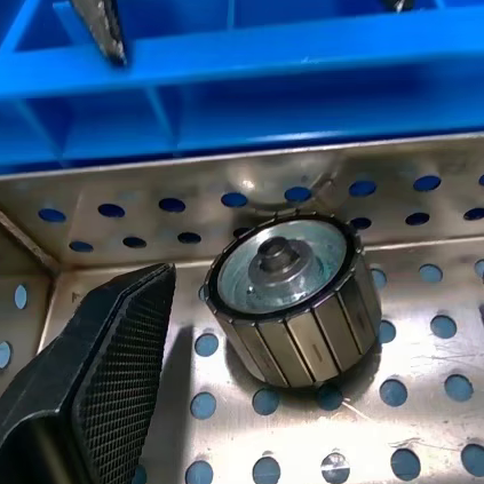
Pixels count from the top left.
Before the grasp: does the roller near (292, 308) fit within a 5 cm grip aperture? Yes
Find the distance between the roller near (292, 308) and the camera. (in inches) Approx. 3.3 in
